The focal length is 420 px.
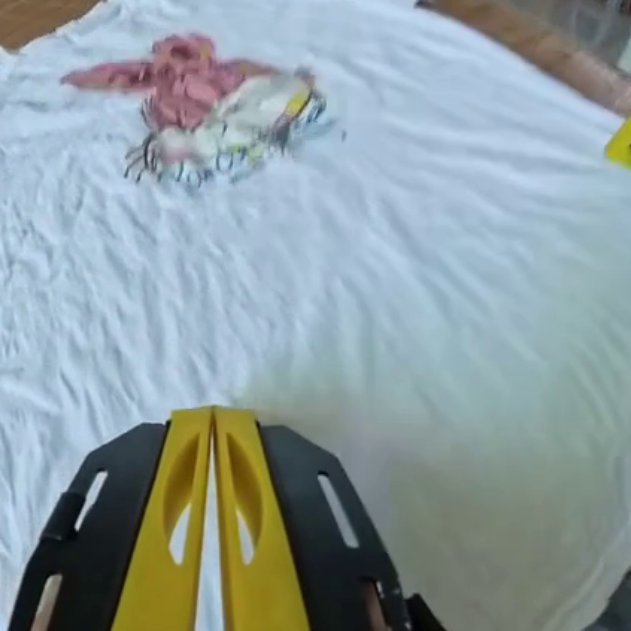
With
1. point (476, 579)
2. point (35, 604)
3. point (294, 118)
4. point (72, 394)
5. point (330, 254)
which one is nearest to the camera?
point (35, 604)

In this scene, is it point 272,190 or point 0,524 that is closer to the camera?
point 0,524

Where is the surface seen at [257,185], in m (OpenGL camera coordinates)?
(-0.038, 0.094, -0.304)

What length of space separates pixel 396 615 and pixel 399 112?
373 mm

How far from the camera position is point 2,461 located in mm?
186

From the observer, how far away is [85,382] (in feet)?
0.711

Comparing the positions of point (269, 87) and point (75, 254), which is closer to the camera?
point (75, 254)

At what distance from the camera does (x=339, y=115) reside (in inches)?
13.91

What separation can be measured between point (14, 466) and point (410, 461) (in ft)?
0.703

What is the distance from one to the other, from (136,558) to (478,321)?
0.214m

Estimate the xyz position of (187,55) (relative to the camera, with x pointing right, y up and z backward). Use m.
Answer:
(-0.118, 0.292, -0.419)

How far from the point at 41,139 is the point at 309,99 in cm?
25.4

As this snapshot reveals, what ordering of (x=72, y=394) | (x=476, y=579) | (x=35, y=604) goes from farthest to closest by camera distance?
1. (x=72, y=394)
2. (x=476, y=579)
3. (x=35, y=604)

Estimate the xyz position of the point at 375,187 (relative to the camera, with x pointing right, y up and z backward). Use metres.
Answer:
(0.044, 0.090, -0.301)

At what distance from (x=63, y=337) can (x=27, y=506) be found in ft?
0.355

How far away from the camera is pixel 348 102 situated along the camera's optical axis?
365mm

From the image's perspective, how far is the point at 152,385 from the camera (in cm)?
21.5

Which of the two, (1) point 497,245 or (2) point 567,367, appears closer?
(2) point 567,367

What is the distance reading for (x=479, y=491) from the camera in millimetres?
182

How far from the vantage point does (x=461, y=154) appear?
0.323 meters

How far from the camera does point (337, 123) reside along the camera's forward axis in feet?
1.137

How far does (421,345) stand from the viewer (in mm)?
227

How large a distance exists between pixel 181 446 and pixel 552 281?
0.240 m
